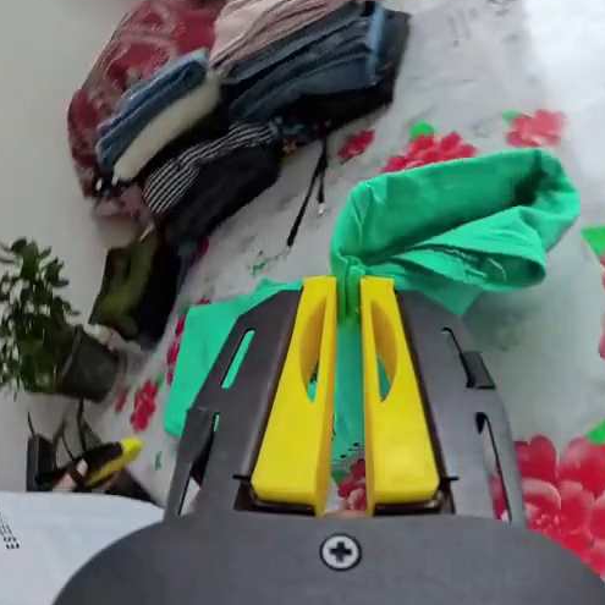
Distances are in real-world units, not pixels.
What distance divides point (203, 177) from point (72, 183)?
114.3cm

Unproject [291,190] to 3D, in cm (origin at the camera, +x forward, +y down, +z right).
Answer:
(83.4, -28.2, -3.0)

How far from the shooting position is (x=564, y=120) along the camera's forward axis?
0.370m

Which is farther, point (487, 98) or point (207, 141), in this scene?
point (207, 141)

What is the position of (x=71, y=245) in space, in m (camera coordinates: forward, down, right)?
(1.527, -0.279, -1.188)

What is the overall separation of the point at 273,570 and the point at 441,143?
637mm

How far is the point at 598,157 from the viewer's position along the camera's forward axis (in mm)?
317

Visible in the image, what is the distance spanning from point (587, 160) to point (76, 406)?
192.4 cm

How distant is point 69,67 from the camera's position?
144.1 cm

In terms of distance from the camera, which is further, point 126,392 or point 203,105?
point 126,392

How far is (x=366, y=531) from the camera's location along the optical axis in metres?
0.048

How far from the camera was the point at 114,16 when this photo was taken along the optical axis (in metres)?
1.557

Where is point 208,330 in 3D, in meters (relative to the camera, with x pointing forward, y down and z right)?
(0.758, 0.063, -0.212)

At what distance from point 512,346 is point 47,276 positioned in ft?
4.045

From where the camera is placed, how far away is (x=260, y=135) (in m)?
0.867

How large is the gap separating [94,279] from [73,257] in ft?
0.517

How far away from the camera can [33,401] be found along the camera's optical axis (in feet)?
4.269

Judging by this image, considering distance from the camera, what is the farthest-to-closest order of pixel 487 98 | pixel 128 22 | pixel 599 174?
pixel 128 22 > pixel 487 98 > pixel 599 174

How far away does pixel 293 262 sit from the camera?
68.8cm

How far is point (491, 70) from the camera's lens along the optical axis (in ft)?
1.686

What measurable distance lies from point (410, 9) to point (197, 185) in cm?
95.6

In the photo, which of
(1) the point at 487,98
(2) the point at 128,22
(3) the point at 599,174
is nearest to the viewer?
(3) the point at 599,174

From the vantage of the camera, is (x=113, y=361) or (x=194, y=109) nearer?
(x=194, y=109)
